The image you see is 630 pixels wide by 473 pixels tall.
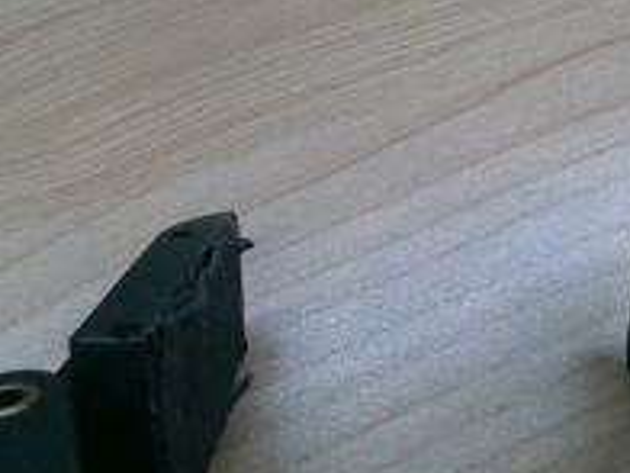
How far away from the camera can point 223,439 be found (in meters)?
0.102

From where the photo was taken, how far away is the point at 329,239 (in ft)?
0.389

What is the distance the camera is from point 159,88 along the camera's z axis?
0.456ft

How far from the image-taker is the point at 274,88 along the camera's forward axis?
138 millimetres

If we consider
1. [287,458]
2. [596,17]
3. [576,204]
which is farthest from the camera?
[596,17]

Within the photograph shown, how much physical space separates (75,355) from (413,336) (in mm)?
56

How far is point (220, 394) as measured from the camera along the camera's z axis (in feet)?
0.291

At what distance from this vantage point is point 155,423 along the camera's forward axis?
0.226ft

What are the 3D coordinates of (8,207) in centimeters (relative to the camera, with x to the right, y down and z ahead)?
(-5.3, -0.5, 12.5)

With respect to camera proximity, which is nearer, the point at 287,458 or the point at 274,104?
the point at 287,458

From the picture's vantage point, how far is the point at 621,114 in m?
0.131

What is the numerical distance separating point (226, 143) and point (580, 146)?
6.6cm

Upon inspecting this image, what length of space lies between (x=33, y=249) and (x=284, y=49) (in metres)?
0.062

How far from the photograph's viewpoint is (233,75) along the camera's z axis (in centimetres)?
14.0

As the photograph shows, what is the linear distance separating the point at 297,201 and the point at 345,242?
0.012m

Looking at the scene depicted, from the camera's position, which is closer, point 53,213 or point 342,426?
point 342,426

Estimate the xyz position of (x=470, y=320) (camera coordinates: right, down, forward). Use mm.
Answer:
(25, 13, 109)

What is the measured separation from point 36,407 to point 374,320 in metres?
0.056

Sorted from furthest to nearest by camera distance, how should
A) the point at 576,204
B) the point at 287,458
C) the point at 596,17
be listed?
1. the point at 596,17
2. the point at 576,204
3. the point at 287,458

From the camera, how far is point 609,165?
124 mm

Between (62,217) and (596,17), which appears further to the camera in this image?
(596,17)

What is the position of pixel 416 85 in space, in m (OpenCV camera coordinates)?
(0.020, -0.030, 0.137)

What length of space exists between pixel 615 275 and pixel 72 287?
0.089 m
